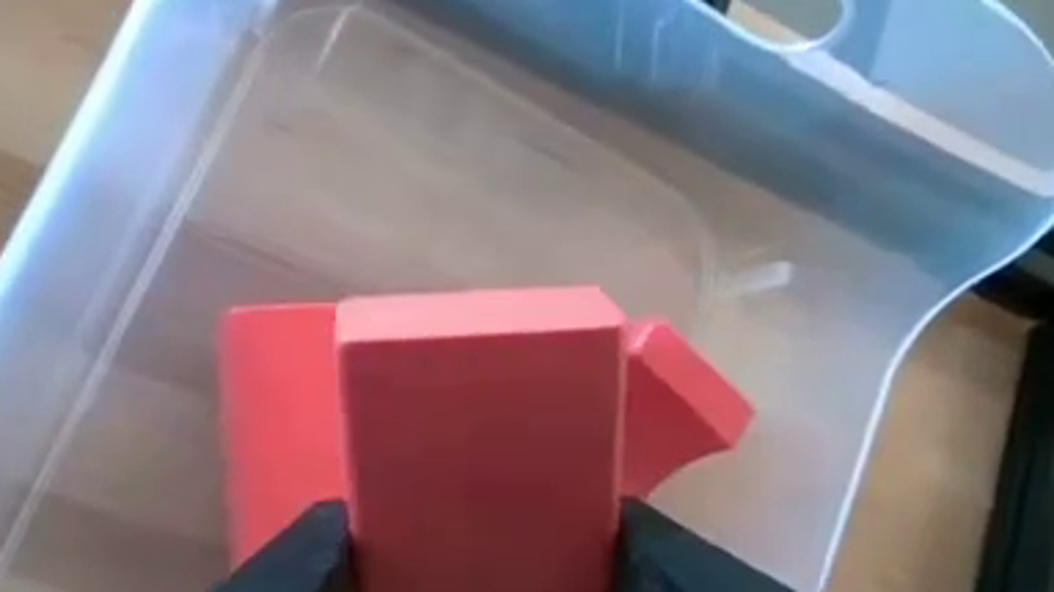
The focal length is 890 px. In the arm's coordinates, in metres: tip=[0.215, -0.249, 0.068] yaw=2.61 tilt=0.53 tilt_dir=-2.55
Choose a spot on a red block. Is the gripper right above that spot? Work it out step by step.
Red block: pixel (480, 422)
Where the gripper would land: (482, 534)
Error right in the picture ≈ -0.007 m
Error up in the picture ≈ 0.012 m
Picture right, in the arm's axes = (cos(yaw), sin(yaw)) = (cos(2.61), sin(2.61)) = (-0.862, 0.507)
Picture up, in the arm's axes = (-sin(yaw), cos(yaw)) = (-0.507, -0.862)
Move = error right · picture right + error up · picture up = -0.007 · (-0.862, 0.507) + 0.012 · (-0.507, -0.862) = (0.000, -0.014) m
Goal = tip + move = (0.215, -0.249) + (0.000, -0.014) = (0.215, -0.263) m
Length of the move = √(0.000² + (-0.014)²) = 0.014 m
Lined up (within 0.02 m)? 0.014 < 0.02, so yes
